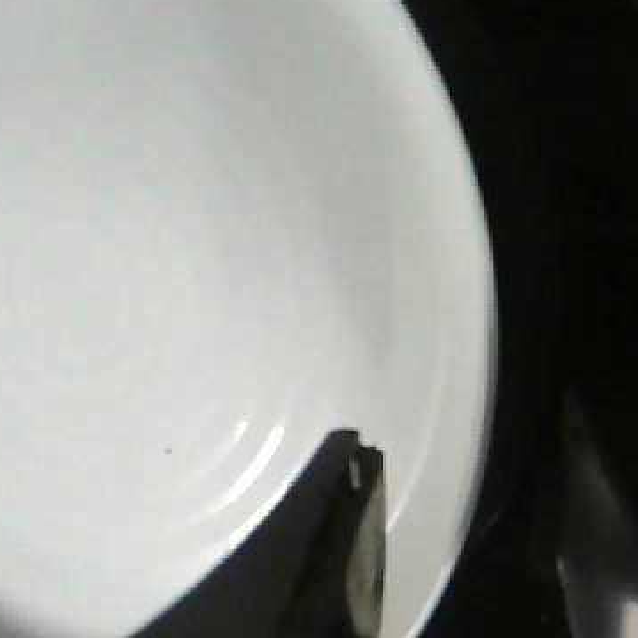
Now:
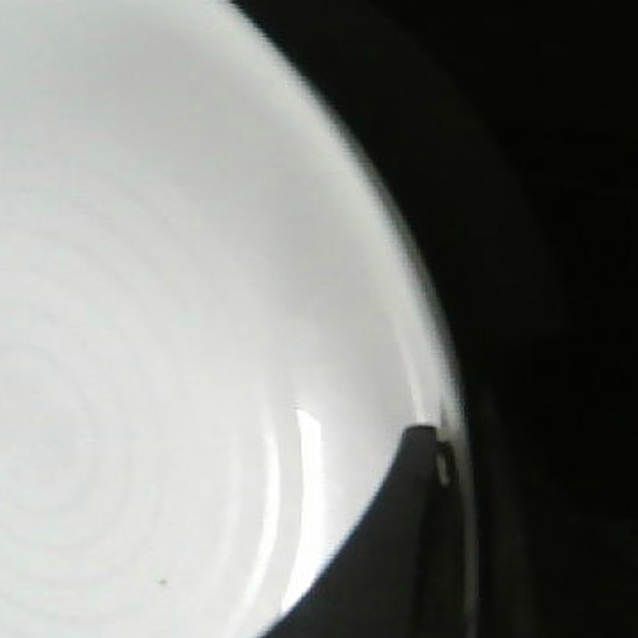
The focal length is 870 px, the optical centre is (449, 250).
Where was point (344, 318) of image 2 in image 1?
[317, 269]
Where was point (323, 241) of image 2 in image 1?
[299, 201]
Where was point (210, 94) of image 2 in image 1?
[199, 71]
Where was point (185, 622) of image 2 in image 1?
[165, 551]
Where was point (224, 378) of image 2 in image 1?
[206, 326]
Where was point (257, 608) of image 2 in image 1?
[234, 531]
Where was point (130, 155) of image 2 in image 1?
[124, 126]
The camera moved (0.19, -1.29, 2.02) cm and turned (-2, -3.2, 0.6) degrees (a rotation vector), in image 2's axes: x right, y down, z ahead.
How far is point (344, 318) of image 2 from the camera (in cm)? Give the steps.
Same point in image 1: (317, 269)
Lens distortion: small
With the camera's turn undone = (317, 269) rotated by (2, 3.2, -0.6) degrees = (366, 240)
Shift in y = 240 - 318 = -78 px
Pixels from centre = 240 - 250 = -10 px
Depth = (focal length * move down - pixels from centre * move ahead) / shift = (870 * (-1.29) - (-10) * 2.02) / (-78) = (-1122.3 - (-20.2)) / (-78) = -1102.1 / (-78) = 14.1 cm
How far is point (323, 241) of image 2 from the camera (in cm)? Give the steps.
Same point in image 1: (299, 201)
Lens distortion: small
With the camera's turn undone = (299, 201) rotated by (2, 3.2, -0.6) degrees = (348, 172)
Shift in y = 172 - 241 = -69 px
Pixels from centre = 172 - 250 = -78 px
Depth = (focal length * move down - pixels from centre * move ahead) / shift = (870 * (-1.29) - (-78) * 2.02) / (-69) = (-1122.3 - (-157.56)) / (-69) = -964.74 / (-69) = 14.0 cm
